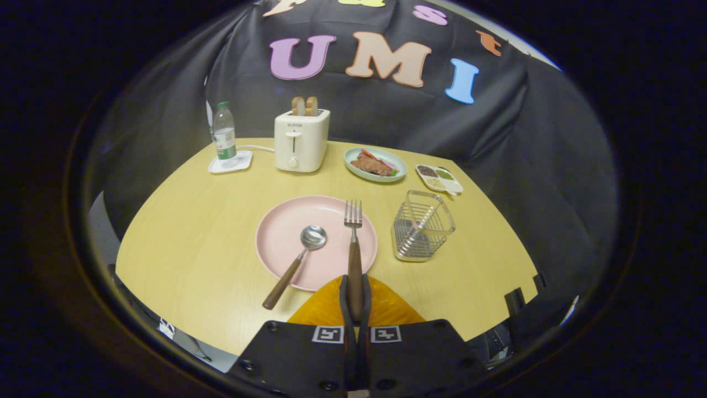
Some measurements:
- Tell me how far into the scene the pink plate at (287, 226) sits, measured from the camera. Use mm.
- I'd say 324 mm.
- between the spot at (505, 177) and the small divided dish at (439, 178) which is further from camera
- The spot at (505, 177), I'd say.
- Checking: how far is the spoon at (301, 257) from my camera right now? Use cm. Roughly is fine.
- 26 cm from the camera.
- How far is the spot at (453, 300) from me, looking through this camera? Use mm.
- 250 mm, roughly.
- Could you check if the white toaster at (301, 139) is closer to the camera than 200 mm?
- No
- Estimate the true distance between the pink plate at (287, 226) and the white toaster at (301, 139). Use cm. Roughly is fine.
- Looks like 24 cm.
